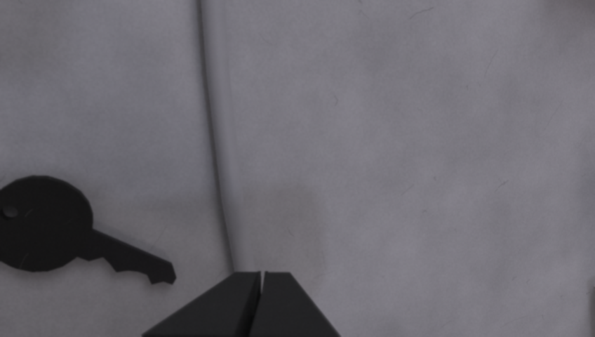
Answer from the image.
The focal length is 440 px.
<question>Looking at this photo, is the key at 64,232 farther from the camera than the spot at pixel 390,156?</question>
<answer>no</answer>
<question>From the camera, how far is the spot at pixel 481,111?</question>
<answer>17.5 cm</answer>
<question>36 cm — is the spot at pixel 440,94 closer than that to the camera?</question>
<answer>yes</answer>
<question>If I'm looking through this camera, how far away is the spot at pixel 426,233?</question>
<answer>17.6 cm</answer>
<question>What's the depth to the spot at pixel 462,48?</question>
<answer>16.6 cm</answer>
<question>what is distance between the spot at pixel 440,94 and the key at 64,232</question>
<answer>13.3 cm</answer>
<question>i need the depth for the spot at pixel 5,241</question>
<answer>11.6 cm</answer>
